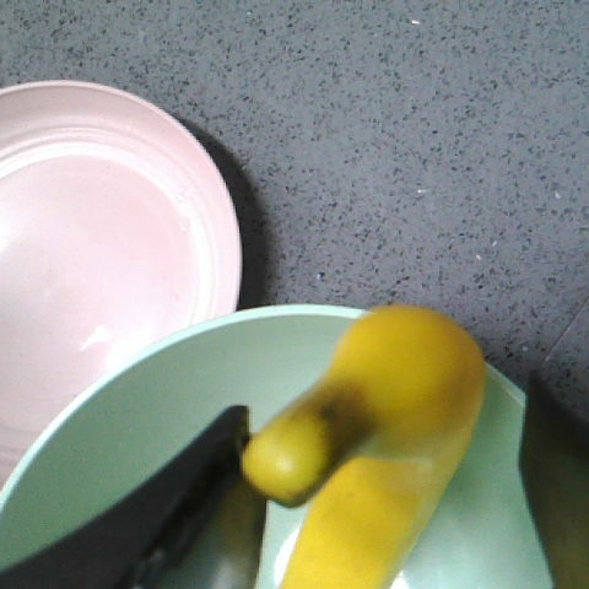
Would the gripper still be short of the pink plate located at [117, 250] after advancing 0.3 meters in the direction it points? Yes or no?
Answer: No.
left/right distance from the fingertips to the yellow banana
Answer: Left 0.004 meters.
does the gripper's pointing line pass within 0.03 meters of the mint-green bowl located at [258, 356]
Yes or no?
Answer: No.
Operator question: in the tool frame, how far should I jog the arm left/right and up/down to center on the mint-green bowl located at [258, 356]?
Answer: Left 0.045 meters; down 0.027 meters.
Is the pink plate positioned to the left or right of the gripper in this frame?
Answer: Left.
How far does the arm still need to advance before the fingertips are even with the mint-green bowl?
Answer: 0.088 meters.
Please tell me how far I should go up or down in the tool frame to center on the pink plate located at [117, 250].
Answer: Down 0.020 meters.
